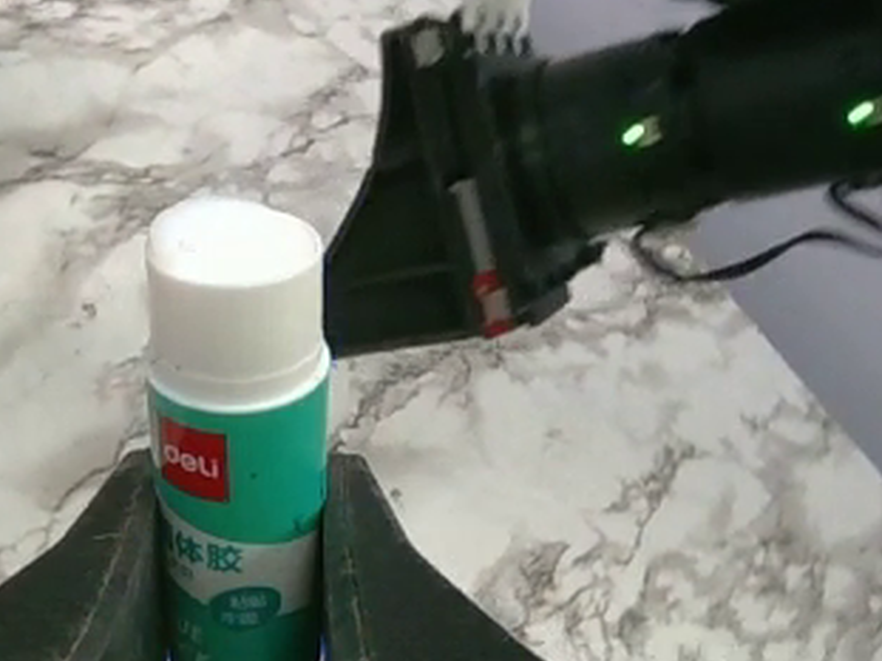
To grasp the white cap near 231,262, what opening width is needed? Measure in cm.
1.7 cm.
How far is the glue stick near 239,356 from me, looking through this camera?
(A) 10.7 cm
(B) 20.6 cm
A
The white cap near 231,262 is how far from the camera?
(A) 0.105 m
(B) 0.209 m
A
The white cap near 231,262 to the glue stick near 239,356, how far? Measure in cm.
0.9 cm.
